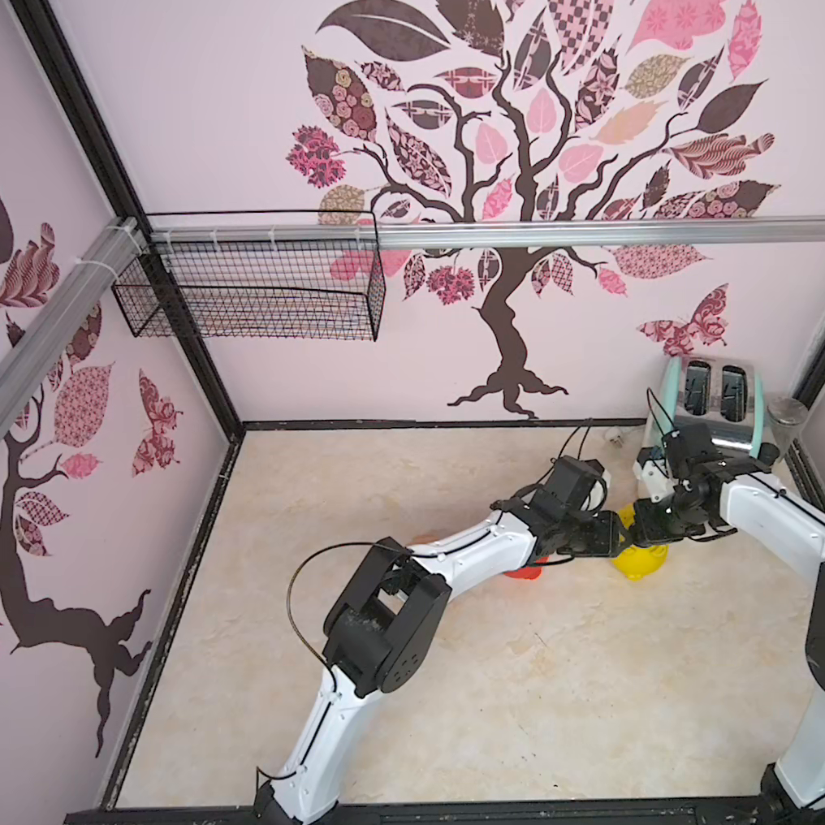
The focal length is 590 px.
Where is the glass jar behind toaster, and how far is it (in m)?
(783, 418), 1.044 m
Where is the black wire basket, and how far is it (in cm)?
(161, 289), 99.2 cm
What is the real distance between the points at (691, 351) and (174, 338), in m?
0.972
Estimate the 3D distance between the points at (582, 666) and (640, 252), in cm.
69.3
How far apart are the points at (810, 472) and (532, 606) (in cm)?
67.7
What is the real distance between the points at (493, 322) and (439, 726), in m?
0.712
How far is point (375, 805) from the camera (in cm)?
79.3
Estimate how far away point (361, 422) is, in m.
1.271
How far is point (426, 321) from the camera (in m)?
1.097
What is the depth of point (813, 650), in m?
0.544
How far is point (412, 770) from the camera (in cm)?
81.2
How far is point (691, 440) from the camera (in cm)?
77.9
